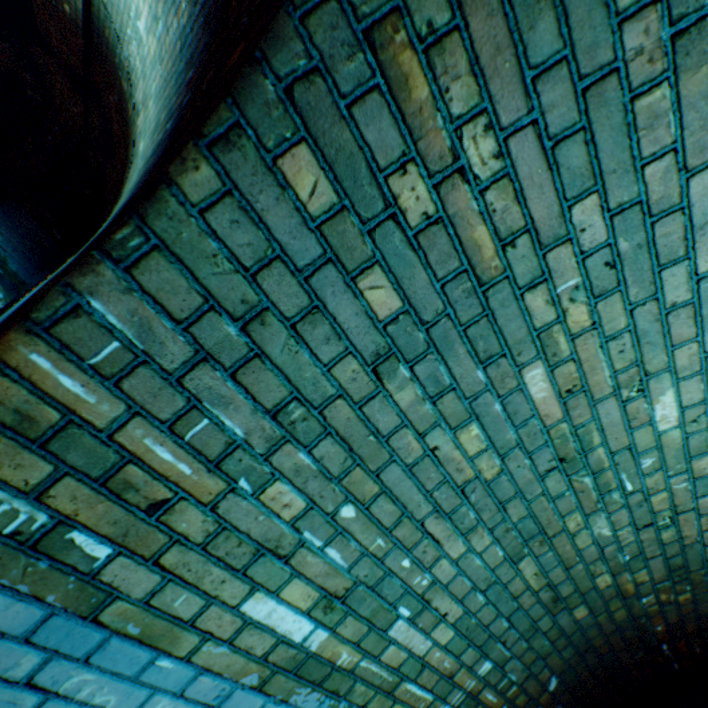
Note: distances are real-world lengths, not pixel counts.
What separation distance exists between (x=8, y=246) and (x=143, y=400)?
15179mm

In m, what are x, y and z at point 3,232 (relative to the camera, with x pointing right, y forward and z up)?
(-9.56, 12.66, 3.28)

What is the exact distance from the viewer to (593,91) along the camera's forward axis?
947mm

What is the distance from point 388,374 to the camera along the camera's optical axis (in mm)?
1203

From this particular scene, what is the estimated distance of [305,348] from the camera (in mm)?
1093

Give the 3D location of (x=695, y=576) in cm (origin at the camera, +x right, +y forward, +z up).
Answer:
(188, 216, -122)

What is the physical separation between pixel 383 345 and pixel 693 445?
4.48 ft

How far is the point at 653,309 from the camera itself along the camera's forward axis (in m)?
1.24

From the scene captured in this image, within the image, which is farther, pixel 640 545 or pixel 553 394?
pixel 640 545

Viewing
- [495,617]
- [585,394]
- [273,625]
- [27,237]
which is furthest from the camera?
[27,237]

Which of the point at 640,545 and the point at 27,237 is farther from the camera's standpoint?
the point at 27,237

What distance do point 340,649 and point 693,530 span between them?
175 cm

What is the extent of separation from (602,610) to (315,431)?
218 cm

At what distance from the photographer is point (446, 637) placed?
5.73 feet

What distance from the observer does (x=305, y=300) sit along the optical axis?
1.05 m

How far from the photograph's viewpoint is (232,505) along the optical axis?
114cm

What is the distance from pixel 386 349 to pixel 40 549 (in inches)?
36.0

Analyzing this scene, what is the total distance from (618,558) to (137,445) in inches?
86.7

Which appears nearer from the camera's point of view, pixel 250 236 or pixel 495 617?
pixel 250 236

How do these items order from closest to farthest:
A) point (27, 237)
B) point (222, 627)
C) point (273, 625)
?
point (222, 627) → point (273, 625) → point (27, 237)

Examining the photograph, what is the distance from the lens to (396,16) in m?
0.86

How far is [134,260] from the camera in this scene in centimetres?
90

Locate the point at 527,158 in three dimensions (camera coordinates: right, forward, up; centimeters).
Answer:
(41, 101, 45)
